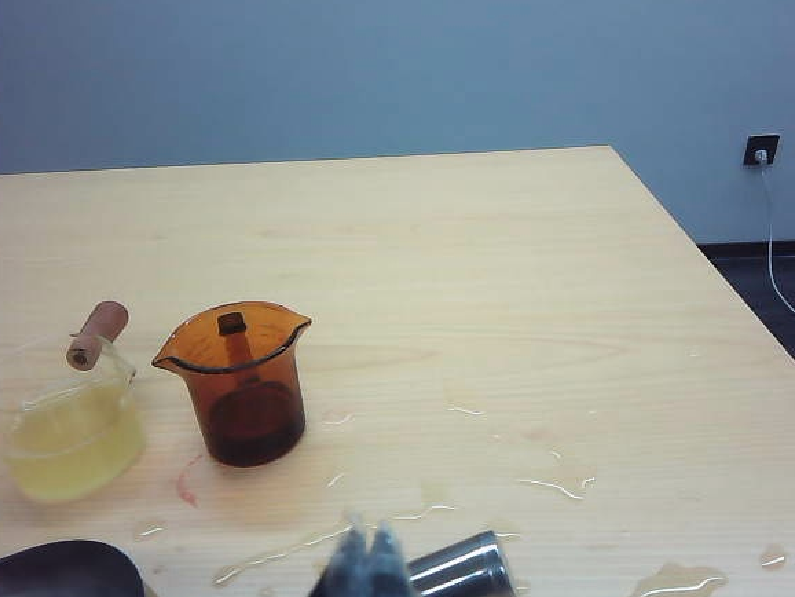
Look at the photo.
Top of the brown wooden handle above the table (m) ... 0.044
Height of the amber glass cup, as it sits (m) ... 0.060
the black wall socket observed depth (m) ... 1.745
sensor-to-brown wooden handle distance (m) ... 0.340
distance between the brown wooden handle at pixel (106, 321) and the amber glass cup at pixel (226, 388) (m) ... 0.109
